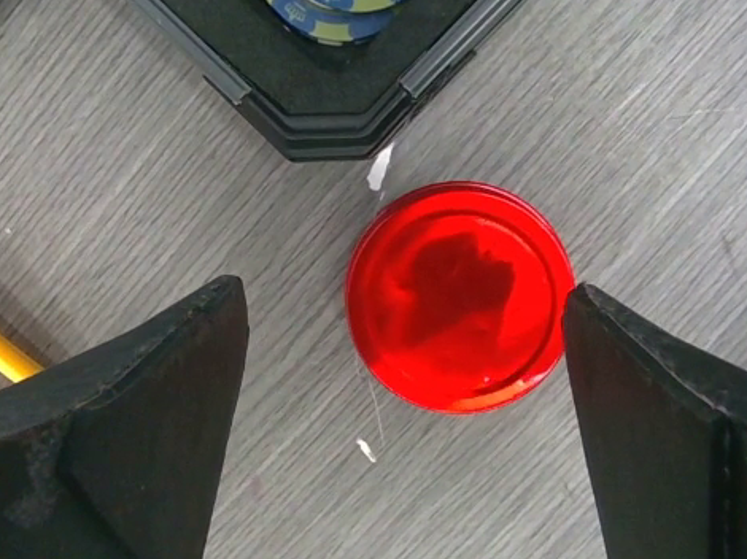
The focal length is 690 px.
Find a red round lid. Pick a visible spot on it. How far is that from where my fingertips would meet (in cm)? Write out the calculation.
Where the fingertips would meet: at (405, 302), depth ~ 14.9 cm
Red round lid: at (458, 288), depth ~ 18.5 cm
Forward = object depth - fingertip depth = 18.5 - 14.9 = 3.6 cm
Right of the fingertips ~ 1.4 cm
Down from the fingertips ~ 0.1 cm
Total distance = sqrt(forward**2 + right**2 + down**2) = sqrt(3.6**2 + 1.4**2 + 0.1**2) = 3.9 cm
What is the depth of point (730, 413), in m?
0.078
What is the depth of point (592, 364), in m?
0.127
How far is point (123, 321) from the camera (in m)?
0.201
